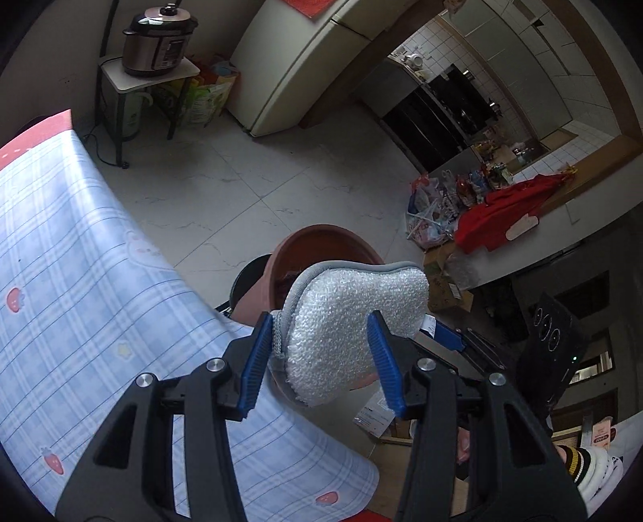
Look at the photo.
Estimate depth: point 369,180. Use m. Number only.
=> 1.95
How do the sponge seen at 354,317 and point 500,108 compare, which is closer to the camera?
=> sponge seen at 354,317
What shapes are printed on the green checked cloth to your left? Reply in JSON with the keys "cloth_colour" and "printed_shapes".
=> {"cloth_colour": "light blue and white, not green", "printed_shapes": "small red fruit-like shapes"}
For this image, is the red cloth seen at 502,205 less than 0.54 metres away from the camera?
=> No
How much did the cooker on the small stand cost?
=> I can't tell its price from a photo.
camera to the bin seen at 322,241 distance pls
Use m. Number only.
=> 0.41
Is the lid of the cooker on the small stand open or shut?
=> The cooker's lid is shut.
